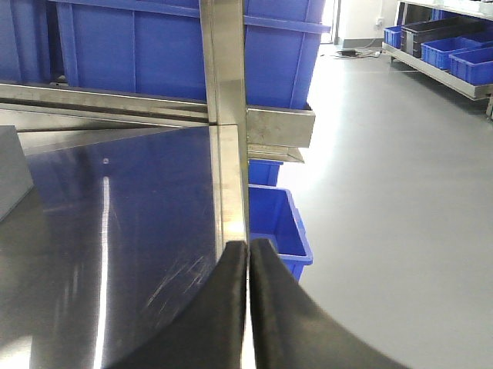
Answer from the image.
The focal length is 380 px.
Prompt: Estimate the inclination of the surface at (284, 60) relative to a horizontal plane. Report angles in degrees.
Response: 86°

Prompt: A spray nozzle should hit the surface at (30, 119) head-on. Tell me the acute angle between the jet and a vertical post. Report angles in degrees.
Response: 83°

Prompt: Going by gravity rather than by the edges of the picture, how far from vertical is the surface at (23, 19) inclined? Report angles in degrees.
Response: 9°

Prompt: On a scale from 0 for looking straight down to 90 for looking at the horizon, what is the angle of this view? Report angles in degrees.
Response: 61°

